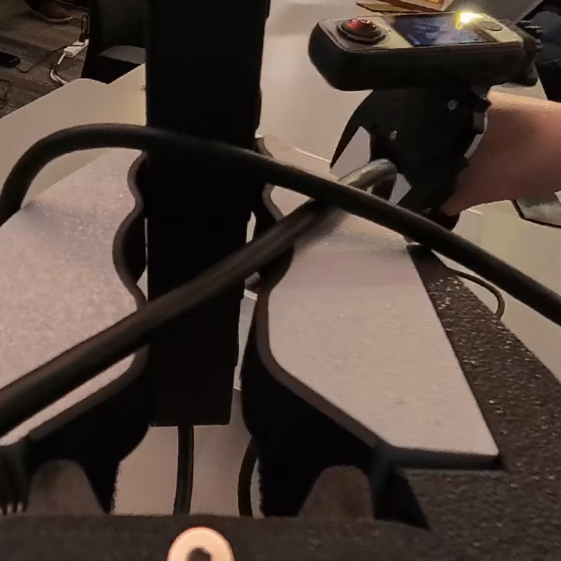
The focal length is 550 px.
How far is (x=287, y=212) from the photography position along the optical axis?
10.3 cm

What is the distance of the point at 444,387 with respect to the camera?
7.7 cm

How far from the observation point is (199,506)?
0.353m

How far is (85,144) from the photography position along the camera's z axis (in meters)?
0.096

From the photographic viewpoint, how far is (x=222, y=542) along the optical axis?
56 mm

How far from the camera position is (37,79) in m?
2.182

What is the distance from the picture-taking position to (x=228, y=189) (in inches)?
4.28
